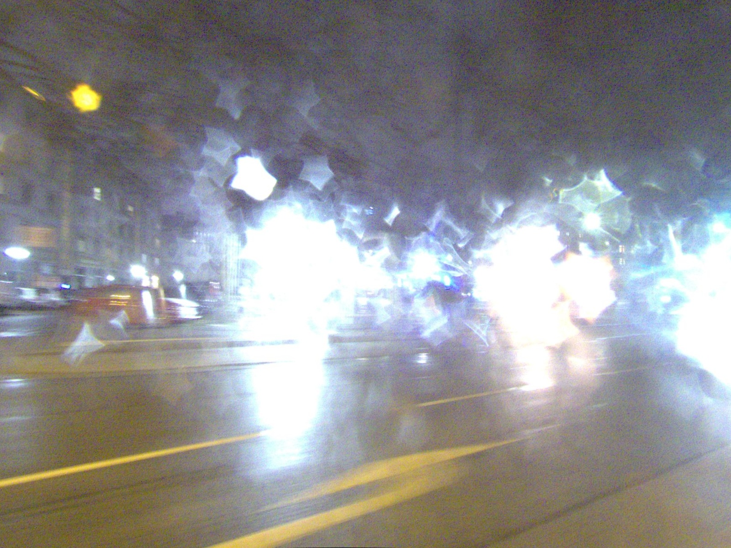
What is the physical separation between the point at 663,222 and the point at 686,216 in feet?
28.1

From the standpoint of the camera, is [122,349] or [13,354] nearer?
[13,354]

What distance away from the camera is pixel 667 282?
33.0 m

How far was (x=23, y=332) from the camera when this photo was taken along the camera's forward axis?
11.6m

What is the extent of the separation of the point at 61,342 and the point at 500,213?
1125 inches

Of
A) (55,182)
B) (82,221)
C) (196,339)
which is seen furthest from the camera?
(82,221)

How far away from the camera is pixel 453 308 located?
23.5m

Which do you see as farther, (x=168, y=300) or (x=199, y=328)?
(x=168, y=300)

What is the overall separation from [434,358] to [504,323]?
10.0 m

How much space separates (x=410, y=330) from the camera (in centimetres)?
1555

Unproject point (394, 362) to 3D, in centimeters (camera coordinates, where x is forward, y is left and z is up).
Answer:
(2052, -131, -387)

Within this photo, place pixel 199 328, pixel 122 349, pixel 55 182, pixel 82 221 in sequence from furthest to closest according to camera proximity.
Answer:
pixel 82 221 → pixel 55 182 → pixel 199 328 → pixel 122 349

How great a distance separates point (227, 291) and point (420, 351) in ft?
30.3

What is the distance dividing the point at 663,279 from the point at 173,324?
1484 inches

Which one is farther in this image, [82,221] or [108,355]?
[82,221]

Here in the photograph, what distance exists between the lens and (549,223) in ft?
114

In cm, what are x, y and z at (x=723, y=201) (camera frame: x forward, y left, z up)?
(3662, -2810, 550)

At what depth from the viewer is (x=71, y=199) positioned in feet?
144

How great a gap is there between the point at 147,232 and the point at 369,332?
212 ft

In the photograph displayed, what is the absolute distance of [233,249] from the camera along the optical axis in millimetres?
19845

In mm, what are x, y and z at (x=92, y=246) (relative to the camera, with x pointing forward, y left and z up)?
(48692, 30247, 2897)

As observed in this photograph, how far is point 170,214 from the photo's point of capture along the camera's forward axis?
36.7 m

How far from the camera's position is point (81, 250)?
150 feet
